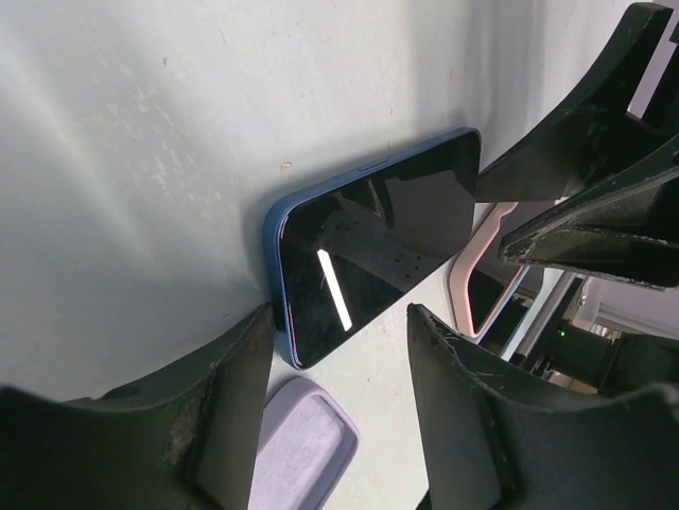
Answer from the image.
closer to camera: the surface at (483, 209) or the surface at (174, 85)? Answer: The surface at (174, 85).
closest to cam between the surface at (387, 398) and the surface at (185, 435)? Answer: The surface at (185, 435).
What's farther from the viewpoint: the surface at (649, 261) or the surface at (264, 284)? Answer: The surface at (649, 261).
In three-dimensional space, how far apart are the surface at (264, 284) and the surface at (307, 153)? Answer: ~0.047 metres.
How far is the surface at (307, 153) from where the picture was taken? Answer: ~0.140 metres.
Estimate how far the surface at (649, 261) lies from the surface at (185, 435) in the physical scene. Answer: ~0.211 metres.
